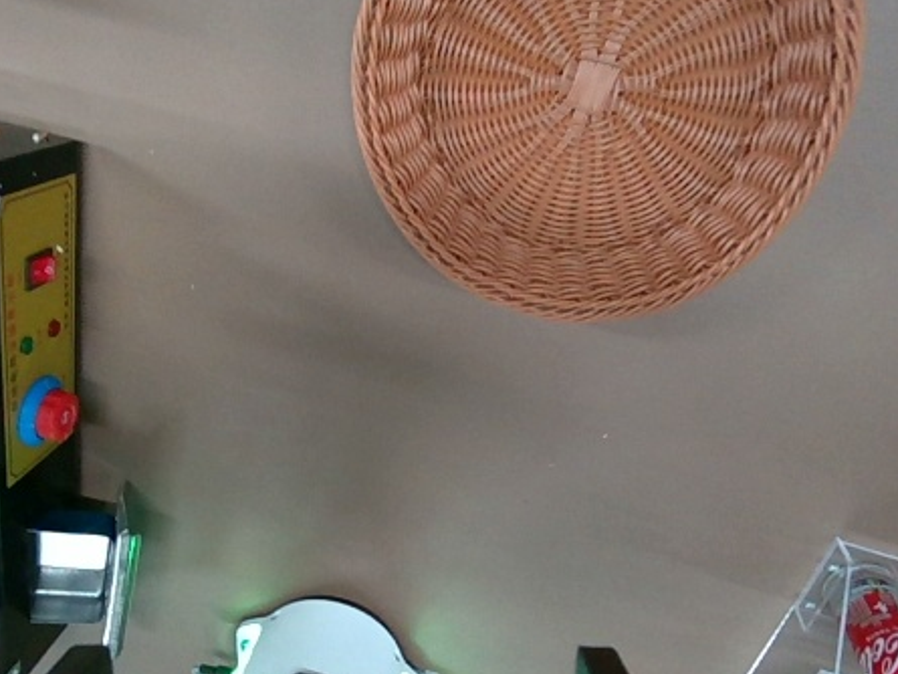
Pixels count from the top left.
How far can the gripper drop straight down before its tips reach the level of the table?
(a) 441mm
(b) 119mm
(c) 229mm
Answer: (a) 441mm
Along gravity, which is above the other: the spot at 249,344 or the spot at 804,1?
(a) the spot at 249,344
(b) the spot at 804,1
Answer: (b) the spot at 804,1
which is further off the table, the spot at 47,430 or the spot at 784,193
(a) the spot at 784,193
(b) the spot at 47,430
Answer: (b) the spot at 47,430
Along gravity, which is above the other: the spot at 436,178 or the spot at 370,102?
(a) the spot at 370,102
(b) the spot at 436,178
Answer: (a) the spot at 370,102
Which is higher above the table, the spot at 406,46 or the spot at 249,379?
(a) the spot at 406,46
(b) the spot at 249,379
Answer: (a) the spot at 406,46
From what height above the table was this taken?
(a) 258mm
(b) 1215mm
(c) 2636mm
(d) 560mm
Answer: (d) 560mm
